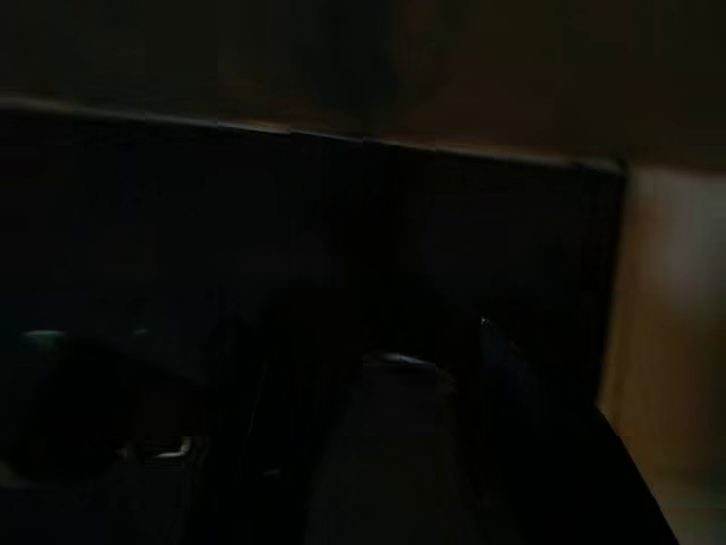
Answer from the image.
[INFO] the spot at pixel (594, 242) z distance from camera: 0.565m
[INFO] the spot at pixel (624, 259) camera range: 0.562m
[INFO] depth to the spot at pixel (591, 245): 0.565m
